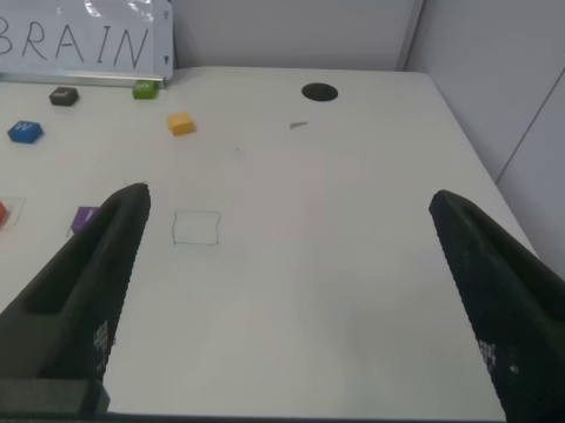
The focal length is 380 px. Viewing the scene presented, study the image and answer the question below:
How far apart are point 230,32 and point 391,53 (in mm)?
289

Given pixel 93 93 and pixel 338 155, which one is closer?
pixel 338 155

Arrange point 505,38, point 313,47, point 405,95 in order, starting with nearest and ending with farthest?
point 505,38 < point 405,95 < point 313,47

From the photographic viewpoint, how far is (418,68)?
72.0 centimetres

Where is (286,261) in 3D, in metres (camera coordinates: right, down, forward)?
(0.004, 0.050, 0.384)

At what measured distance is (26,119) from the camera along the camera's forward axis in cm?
52.9

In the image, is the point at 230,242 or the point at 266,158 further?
the point at 266,158

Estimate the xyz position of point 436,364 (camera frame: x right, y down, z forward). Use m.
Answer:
(0.126, 0.127, 0.320)

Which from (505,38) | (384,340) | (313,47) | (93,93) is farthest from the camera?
(313,47)

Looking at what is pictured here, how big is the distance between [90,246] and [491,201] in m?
0.479

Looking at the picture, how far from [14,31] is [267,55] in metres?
0.413

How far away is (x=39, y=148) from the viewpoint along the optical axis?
48.4cm

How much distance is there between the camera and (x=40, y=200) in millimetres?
420

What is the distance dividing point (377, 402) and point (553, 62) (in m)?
0.397

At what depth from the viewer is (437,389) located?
0.306 meters

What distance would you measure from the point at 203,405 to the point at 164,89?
488 millimetres

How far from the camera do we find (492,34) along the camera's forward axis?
519mm

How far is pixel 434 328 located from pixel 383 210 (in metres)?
0.146

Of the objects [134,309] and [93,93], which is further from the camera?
[93,93]

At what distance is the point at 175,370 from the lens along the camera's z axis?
300 millimetres

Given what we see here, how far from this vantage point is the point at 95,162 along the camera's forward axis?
1.549 feet

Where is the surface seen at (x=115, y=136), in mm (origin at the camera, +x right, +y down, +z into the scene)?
(-229, -103, 512)

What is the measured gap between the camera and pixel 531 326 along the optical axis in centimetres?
8.2
